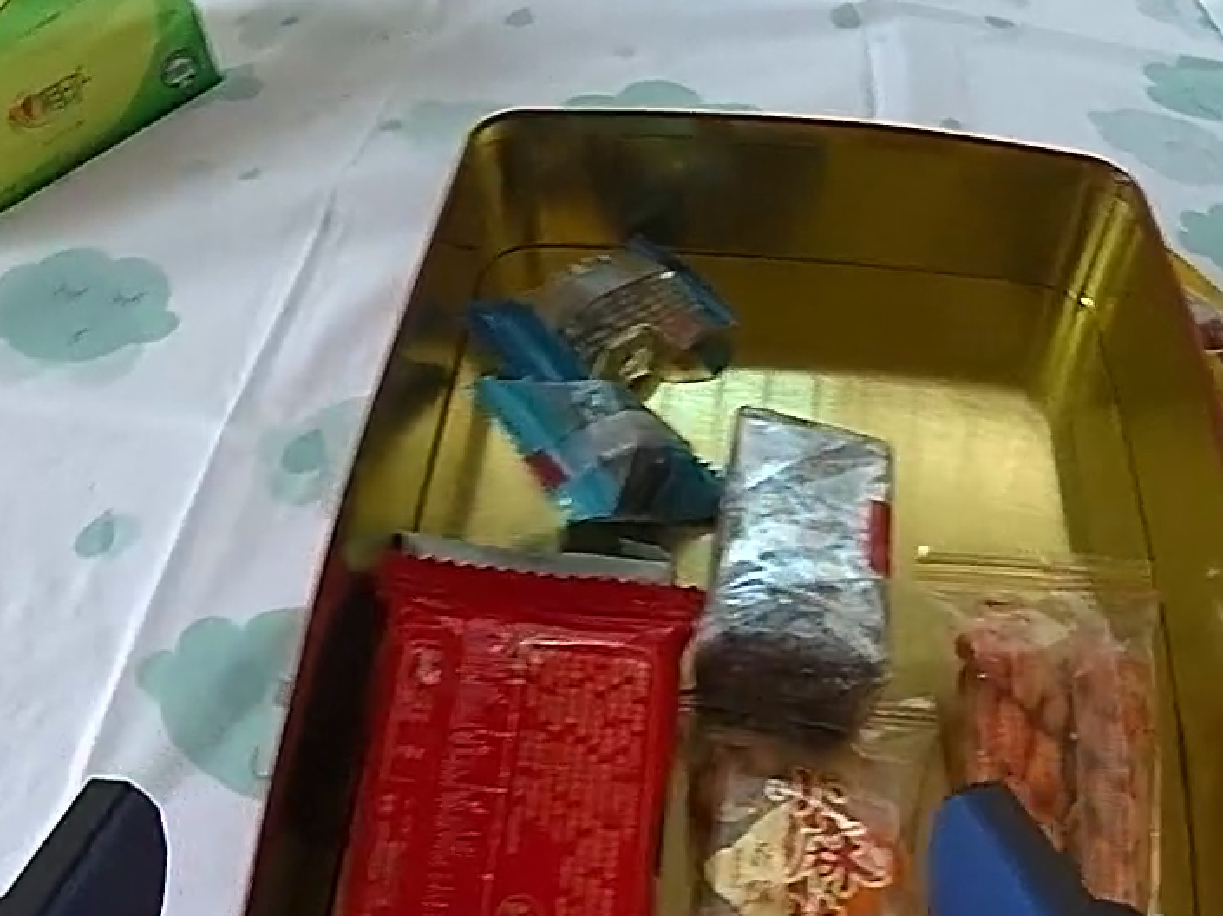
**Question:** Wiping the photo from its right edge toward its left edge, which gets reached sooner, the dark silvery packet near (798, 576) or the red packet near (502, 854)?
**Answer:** the dark silvery packet

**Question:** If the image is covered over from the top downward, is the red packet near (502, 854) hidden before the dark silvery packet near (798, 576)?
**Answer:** no

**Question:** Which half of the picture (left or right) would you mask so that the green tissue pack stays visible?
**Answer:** right

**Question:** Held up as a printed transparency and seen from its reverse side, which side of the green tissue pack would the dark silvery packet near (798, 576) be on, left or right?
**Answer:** left

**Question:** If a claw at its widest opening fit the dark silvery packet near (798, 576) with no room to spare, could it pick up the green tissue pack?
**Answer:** no

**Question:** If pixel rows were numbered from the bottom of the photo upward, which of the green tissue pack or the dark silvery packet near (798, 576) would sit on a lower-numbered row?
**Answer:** the dark silvery packet

